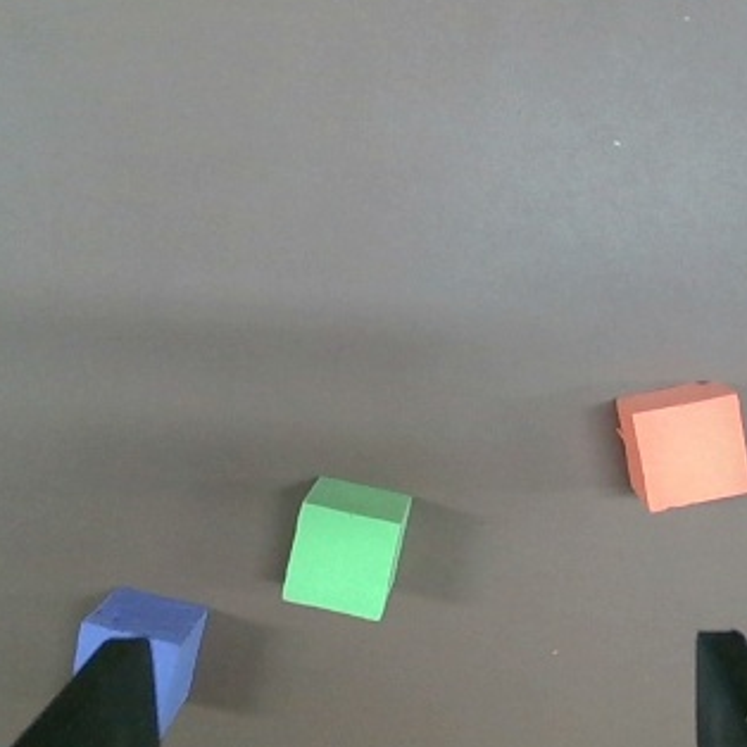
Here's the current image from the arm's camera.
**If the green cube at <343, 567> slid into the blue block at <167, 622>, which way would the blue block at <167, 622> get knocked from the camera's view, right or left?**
left

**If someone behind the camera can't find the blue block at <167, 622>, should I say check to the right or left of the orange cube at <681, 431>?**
left

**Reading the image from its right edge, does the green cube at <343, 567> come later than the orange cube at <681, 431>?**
yes

